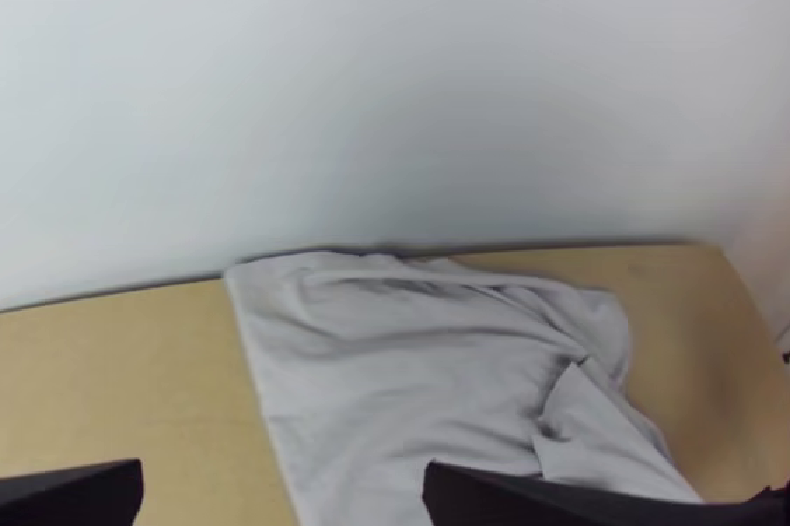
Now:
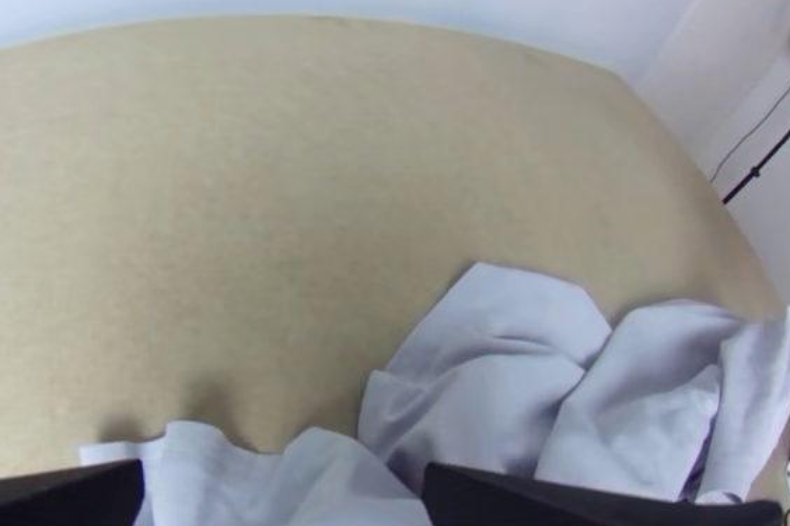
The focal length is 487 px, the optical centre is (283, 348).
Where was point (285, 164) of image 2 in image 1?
[384, 493]
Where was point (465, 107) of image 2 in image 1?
[560, 380]
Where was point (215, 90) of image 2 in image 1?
[331, 393]
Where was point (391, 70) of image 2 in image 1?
[497, 340]
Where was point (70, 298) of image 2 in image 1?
out of view
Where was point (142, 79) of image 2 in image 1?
[264, 372]
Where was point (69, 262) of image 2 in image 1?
out of view
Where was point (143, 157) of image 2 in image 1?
[266, 482]
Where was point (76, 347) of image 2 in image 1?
out of view
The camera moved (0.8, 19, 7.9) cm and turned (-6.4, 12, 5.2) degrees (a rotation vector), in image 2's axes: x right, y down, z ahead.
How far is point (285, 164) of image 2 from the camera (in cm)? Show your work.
Match in image 1: (384, 493)
Lens distortion: too large to triangulate
Depth by eye ≈ 30.6 cm
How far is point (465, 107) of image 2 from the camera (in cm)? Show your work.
Match in image 1: (560, 380)
Lens distortion: too large to triangulate
Depth by eye ≈ 39.7 cm
